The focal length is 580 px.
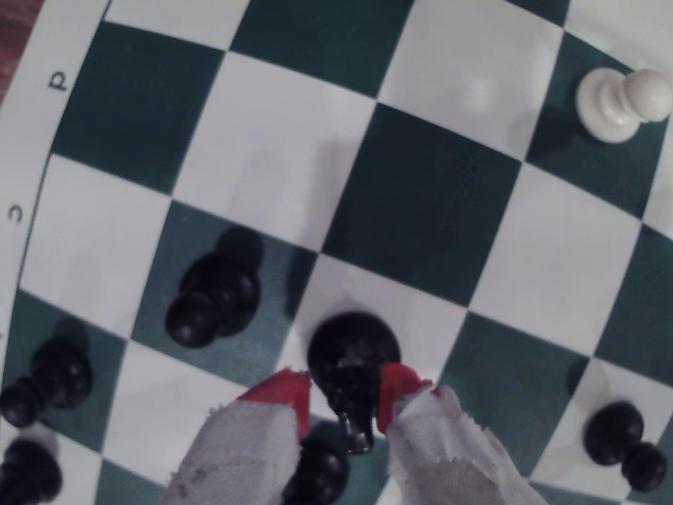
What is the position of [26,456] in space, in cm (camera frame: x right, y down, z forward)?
(-8.7, 5.7, 13.2)

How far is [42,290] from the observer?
0.438 ft

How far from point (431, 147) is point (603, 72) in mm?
49

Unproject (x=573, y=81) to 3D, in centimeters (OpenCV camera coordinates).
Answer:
(5.8, -4.2, 12.4)

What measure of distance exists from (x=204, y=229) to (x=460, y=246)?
0.058 metres

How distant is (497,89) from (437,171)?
2.5cm

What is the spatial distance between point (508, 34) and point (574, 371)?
0.085 metres

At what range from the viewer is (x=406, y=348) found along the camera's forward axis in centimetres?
13.3

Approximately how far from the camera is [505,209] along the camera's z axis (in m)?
0.129

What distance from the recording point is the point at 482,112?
0.126m

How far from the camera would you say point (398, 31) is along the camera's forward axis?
0.408 ft

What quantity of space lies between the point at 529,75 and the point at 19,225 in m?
0.133

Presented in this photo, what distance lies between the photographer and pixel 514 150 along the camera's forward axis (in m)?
0.127

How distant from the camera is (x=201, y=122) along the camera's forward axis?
12.8 centimetres

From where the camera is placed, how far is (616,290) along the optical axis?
0.130 metres

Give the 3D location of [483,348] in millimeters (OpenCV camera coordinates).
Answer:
(35, 23, 132)

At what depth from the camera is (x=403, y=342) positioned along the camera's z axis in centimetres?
13.3
